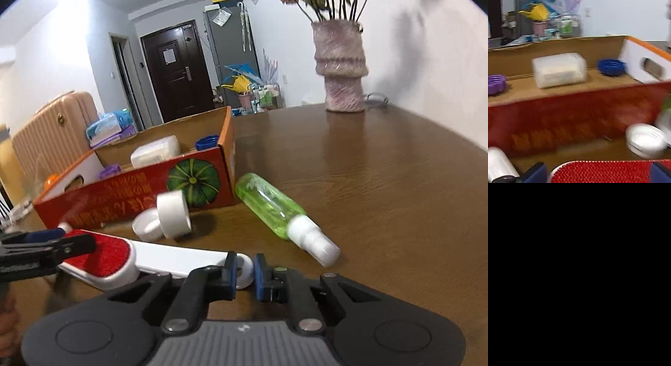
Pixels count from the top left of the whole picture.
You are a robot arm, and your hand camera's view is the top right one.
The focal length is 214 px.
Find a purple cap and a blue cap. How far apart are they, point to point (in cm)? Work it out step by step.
Purple cap: pixel (491, 85), depth ≈ 31.3 cm
Blue cap: pixel (611, 66), depth ≈ 40.9 cm
Offset in the image plane ≈ 20.4 cm
Depth offset = 40.9 − 31.3 = 9.6 cm
Distance = √(offset in the image plane² + depth offset²) = √(20.4² + 9.6²) = 22.5 cm
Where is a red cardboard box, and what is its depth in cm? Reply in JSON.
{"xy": [544, 123], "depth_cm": 20.1}
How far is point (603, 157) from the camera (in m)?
0.223
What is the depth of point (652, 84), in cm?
22.1
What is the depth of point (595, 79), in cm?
39.1
